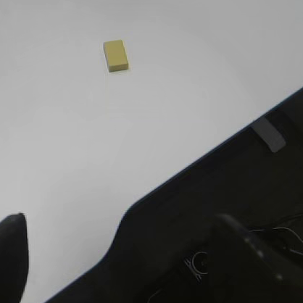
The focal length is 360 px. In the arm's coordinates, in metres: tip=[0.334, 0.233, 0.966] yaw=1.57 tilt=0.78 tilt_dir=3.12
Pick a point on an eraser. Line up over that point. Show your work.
Eraser: at (117, 57)
Going straight down, the gripper lands at: (102, 292)
Error right in the image ≈ 0.008 m
Error up in the image ≈ 0.219 m
Image right, in the arm's axes = (cos(yaw), sin(yaw)) = (cos(1.57), sin(1.57)) = (0.001, 1.000)
Image up, in the arm's axes = (-sin(yaw), cos(yaw)) = (-1.000, 0.001)
Move = error right × image right + error up × image up = 0.008 × (0.001, 1.000) + 0.219 × (-1.000, 0.001) = (-0.219, 0.008) m
New position = tip + move = (0.334, 0.233) + (-0.219, 0.008) = (0.115, 0.241) m
Length of the move = √((-0.219)² + 0.008²) = 0.219 m
Lined up already (within 0.02 m)? 0.219 ≥ 0.02, so no
